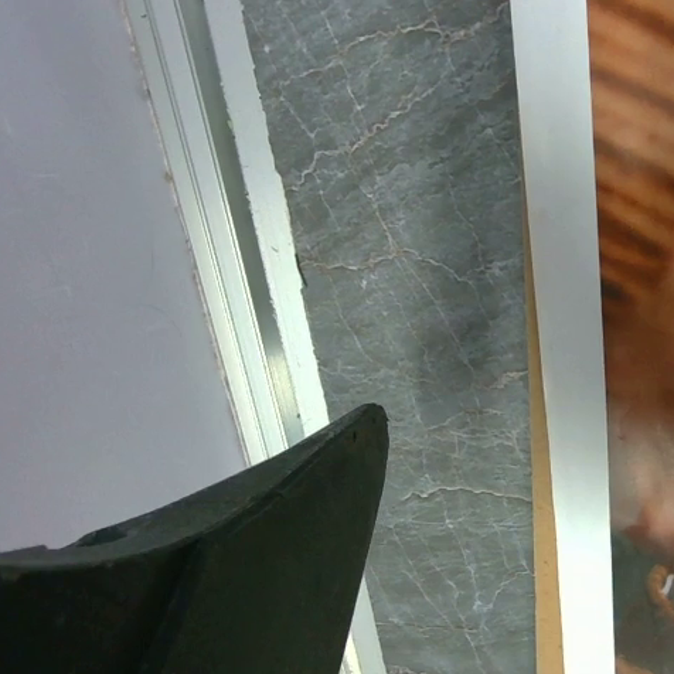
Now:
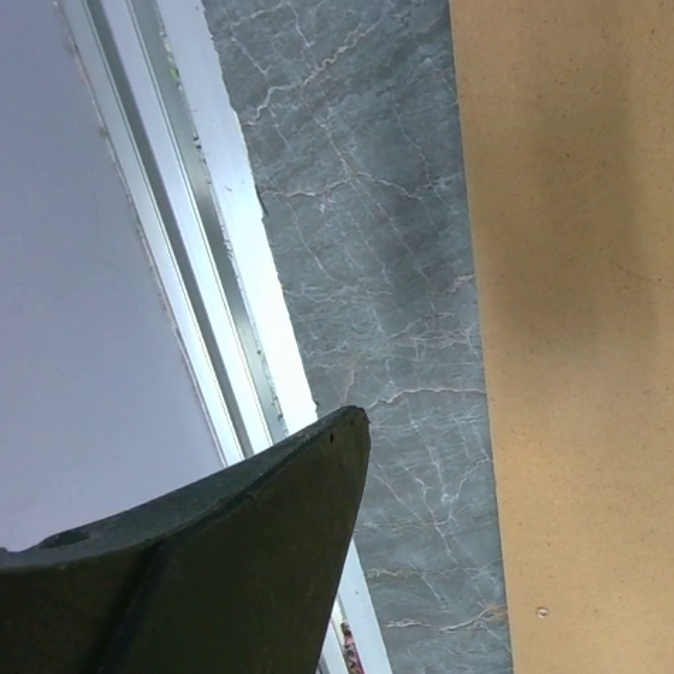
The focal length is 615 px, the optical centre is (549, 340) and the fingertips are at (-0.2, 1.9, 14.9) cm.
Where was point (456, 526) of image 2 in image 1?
[488, 636]
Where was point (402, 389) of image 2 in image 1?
[438, 485]
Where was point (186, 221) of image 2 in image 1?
[231, 278]
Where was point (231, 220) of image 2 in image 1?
[276, 280]
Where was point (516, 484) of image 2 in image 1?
[556, 602]
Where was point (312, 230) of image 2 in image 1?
[352, 306]
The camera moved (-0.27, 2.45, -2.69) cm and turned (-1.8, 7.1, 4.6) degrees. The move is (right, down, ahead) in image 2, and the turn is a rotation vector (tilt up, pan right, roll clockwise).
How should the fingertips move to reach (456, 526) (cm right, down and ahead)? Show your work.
Match in image 1: (488, 636)
Lens distortion: small
Without the rotation = (488, 636) rotated by (1.8, -7.1, -4.6) degrees = (435, 625)
Shift in y = 625 - 526 = 99 px
Pixels from centre = 625 - 340 = 285 px
Depth = (focal length * move down - pixels from centre * move ahead) / shift = (615 * 2.45 - 285 * (-2.69)) / 99 = (1506.75 - (-766.65)) / 99 = 2273.4 / 99 = 23.0 cm
Right of the camera = (x - centre x) * depth / focal length = (456 - 549) * 23.0 / 615 = -3.5 cm
Down from the camera = (y - centre y) * depth / focal length = (526 - 340) * 23.0 / 615 = 7.0 cm
Offset = (right, down, depth) - fingertips = (-3.5, 7.0, 23.0) - (-0.2, 1.9, 14.9) = (-3.3, 5.1, 8.1) cm
Between the fingers? no
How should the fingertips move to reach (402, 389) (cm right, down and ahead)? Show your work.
Match in image 1: (438, 485)
Lens distortion: small
Without the rotation = (438, 485) rotated by (1.8, -7.1, -4.6) degrees = (370, 480)
Shift in y = 480 - 389 = 91 px
Pixels from centre = 480 - 340 = 140 px
Depth = (focal length * move down - pixels from centre * move ahead) / shift = (615 * 2.45 - 140 * (-2.69)) / 91 = (1506.75 - (-376.6)) / 91 = 1883.35 / 91 = 20.7 cm
Right of the camera = (x - centre x) * depth / focal length = (402 - 549) * 20.7 / 615 = -4.9 cm
Down from the camera = (y - centre y) * depth / focal length = (389 - 340) * 20.7 / 615 = 1.6 cm
Offset = (right, down, depth) - fingertips = (-4.9, 1.6, 20.7) - (-0.2, 1.9, 14.9) = (-4.7, -0.3, 5.8) cm
Between the fingers? no
